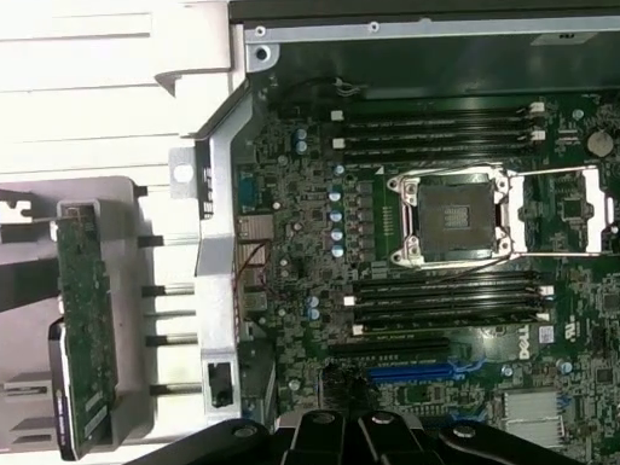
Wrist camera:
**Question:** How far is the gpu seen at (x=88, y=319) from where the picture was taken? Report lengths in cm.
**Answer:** 32.2cm

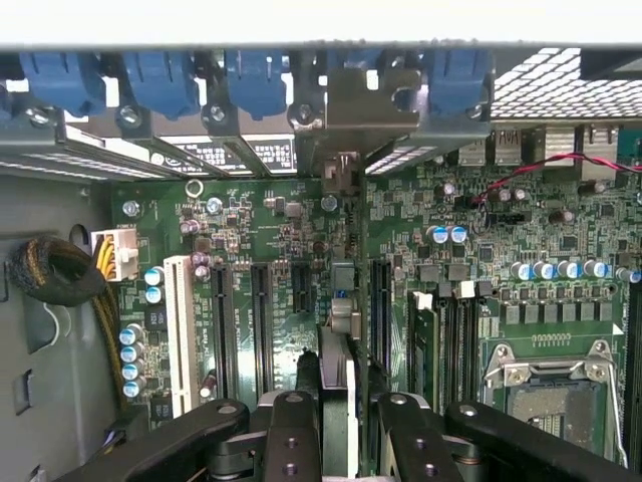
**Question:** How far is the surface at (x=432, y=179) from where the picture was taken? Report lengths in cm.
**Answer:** 20.5cm

